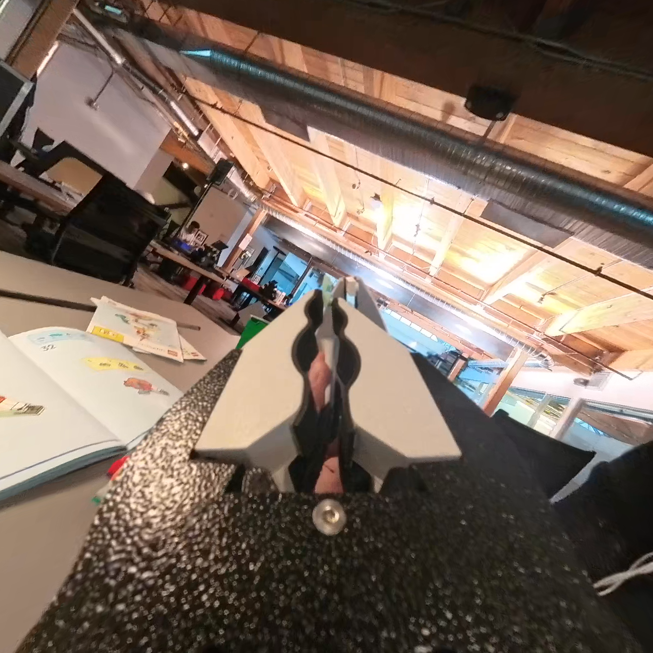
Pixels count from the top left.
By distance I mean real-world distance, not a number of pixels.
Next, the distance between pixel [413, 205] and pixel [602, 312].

3.17 metres.

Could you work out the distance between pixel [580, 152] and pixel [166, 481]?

3.64 metres.

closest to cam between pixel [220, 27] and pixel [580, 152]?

Pixel [580, 152].

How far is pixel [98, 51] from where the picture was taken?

3.91 metres.

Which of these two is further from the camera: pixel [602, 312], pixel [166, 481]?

Pixel [602, 312].

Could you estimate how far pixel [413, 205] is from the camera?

4.55 metres.

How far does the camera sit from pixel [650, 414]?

3.71 metres.

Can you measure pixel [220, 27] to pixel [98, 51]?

2.00 metres.

